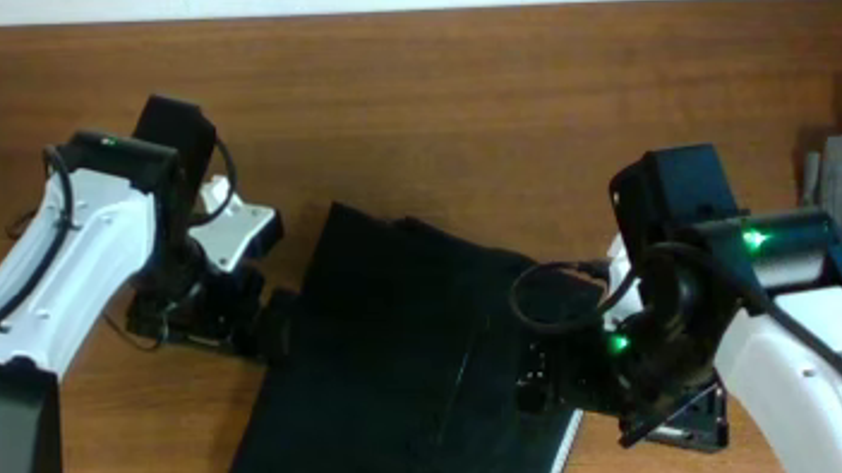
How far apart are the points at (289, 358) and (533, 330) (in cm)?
22.4
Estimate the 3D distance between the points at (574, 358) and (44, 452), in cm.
35.0
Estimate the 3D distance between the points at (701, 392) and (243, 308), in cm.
32.4
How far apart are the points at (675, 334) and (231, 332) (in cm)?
33.5
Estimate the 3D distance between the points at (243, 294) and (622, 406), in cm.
28.7
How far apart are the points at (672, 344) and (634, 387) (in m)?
0.060
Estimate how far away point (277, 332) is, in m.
0.822
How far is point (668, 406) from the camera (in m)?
0.696
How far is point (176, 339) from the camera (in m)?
0.916
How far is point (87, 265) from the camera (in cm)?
60.3
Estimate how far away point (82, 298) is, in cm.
60.1
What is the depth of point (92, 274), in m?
0.609
